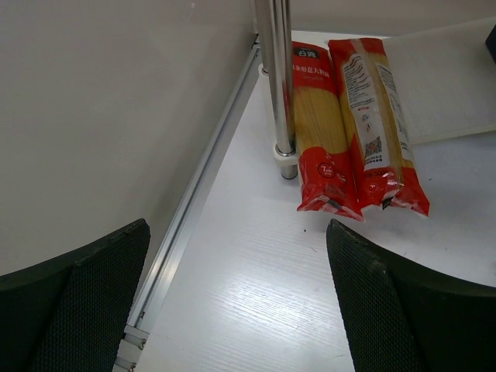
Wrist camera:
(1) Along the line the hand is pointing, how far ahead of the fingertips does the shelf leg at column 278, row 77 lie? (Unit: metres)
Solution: 0.191 m
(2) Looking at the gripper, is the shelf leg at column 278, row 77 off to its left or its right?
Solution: right
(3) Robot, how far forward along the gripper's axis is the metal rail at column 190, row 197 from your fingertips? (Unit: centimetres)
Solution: 22.6 cm
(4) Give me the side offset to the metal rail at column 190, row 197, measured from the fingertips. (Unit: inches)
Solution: left: 3.6 in
